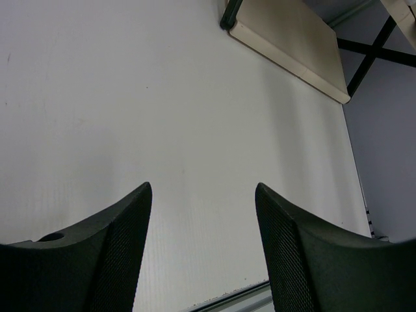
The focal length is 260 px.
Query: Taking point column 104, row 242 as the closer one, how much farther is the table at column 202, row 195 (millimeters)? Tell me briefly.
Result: Around 272 millimeters, I think.
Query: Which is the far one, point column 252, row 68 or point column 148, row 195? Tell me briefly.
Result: Point column 252, row 68 is further away.
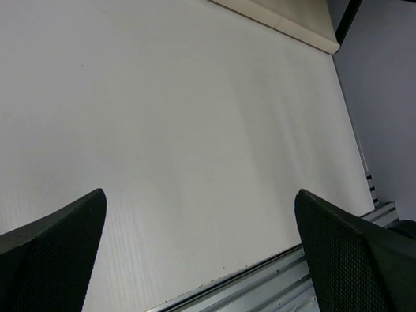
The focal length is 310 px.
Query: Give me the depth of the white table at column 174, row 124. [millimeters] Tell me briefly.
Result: I'd say 409 millimeters.
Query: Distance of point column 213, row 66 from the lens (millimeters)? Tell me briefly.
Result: 484 millimeters or so.
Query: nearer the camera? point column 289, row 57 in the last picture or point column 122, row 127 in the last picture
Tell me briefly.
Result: That's point column 122, row 127 in the last picture.
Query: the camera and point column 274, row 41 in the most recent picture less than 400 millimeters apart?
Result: No
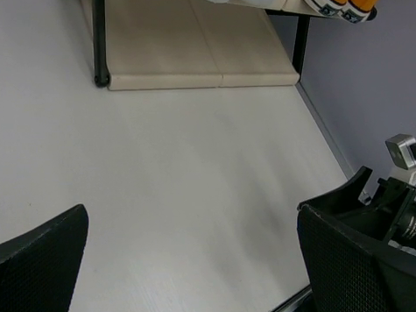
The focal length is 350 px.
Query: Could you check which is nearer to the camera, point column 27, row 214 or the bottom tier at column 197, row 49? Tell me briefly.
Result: Point column 27, row 214, it seems.
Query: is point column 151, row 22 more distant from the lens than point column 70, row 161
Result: Yes
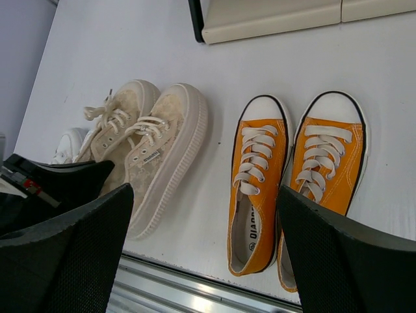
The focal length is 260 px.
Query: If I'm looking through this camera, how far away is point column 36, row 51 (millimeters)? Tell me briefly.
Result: 823 millimeters or so.
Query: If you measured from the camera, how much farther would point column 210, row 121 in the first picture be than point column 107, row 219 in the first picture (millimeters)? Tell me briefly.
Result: Point column 210, row 121 in the first picture is 303 millimeters farther back.
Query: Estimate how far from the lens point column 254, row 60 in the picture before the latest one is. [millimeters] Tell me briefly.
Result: I'd say 763 millimeters.
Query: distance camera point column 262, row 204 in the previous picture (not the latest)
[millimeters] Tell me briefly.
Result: That's 631 millimeters.
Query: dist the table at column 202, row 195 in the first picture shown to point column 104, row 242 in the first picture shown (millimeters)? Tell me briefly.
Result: They're about 274 millimeters apart.
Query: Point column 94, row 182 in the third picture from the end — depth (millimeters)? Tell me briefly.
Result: I'd say 323 millimeters.
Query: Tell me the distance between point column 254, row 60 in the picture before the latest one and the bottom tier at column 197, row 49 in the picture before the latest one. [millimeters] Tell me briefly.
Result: It's about 143 millimeters.
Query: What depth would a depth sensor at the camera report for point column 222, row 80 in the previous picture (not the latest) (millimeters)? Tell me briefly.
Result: Its depth is about 694 millimeters.
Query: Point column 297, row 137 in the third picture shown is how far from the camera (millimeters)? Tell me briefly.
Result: Around 761 millimeters.
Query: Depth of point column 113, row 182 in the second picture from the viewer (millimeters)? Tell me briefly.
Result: 337 millimeters, roughly.
